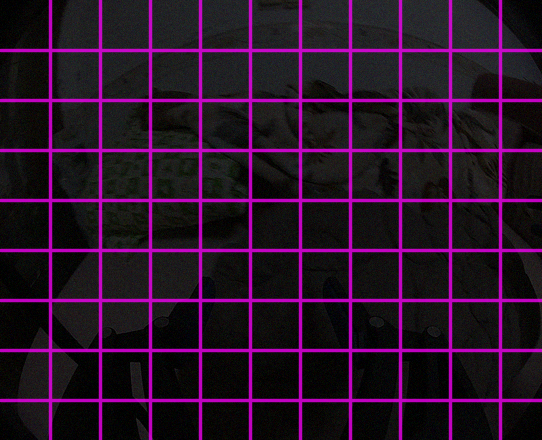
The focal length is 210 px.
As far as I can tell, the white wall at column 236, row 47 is 490 mm from the camera.
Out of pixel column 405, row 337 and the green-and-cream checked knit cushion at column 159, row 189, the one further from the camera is the green-and-cream checked knit cushion at column 159, row 189.
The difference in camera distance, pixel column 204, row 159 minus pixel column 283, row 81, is -200 mm.
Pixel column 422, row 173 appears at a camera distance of 375 mm.
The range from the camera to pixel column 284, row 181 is 381 mm.
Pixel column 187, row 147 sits 362 mm from the camera.
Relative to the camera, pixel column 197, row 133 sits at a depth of 369 mm.
